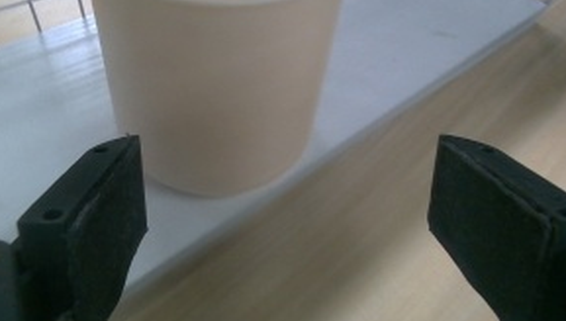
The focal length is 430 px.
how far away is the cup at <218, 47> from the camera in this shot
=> I'd estimate 11.5 cm.
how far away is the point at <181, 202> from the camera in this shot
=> I'd estimate 16.8 cm.
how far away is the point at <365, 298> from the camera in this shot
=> I'd estimate 17.1 cm.
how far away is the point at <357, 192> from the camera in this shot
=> I'd estimate 20.1 cm.
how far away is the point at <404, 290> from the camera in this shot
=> I'd estimate 17.5 cm.
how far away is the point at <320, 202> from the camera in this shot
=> I'd estimate 19.4 cm.
